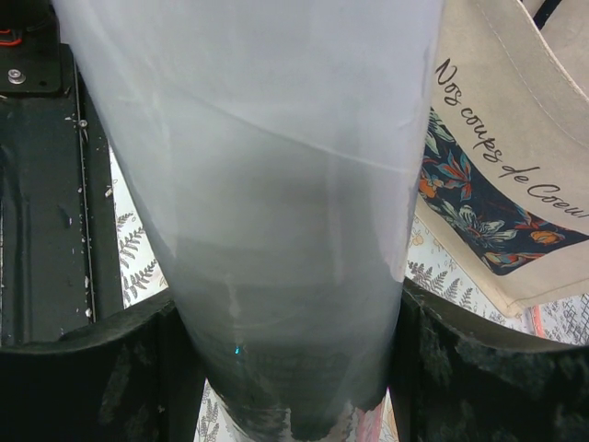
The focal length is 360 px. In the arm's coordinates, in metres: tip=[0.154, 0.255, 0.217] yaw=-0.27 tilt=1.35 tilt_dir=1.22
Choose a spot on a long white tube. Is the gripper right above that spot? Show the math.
Long white tube: pixel (264, 120)
Where the gripper would land: (293, 271)
Offset right in the image ≈ -0.033 m
Offset up in the image ≈ -0.010 m (measured parallel to the ground, though from here the point appears above the landing spot)
Image right, in the arm's axes = (cos(yaw), sin(yaw)) = (cos(-0.27), sin(-0.27)) = (0.964, -0.267)
Image up, in the arm's axes = (-sin(yaw), cos(yaw)) = (0.267, 0.964)
Move = offset right × image right + offset up × image up = -0.033 × (0.964, -0.267) + (-0.010) × (0.267, 0.964) = (-0.034, -0.001) m
New position = tip + move = (0.154, 0.255) + (-0.034, -0.001) = (0.120, 0.254) m
Length of the move = √((-0.034)² + (-0.001)²) = 0.034 m
Lined up (within 0.02 m)? 0.034 ≥ 0.02, so no
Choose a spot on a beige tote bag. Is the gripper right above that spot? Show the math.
Beige tote bag: pixel (503, 202)
Where the gripper would land: (293, 271)
Offset right in the image ≈ 0.208 m
Offset up in the image ≈ 0.103 m
Image right, in the arm's axes = (cos(yaw), sin(yaw)) = (cos(-0.27), sin(-0.27)) = (0.964, -0.267)
Image up, in the arm's axes = (-sin(yaw), cos(yaw)) = (0.267, 0.964)
Move = offset right × image right + offset up × image up = 0.208 × (0.964, -0.267) + 0.103 × (0.267, 0.964) = (0.228, 0.044) m
New position = tip + move = (0.154, 0.255) + (0.228, 0.044) = (0.382, 0.299) m
Length of the move = √(0.228² + 0.044²) = 0.232 m
Lined up (within 0.02 m)? 0.232 ≥ 0.02, so no
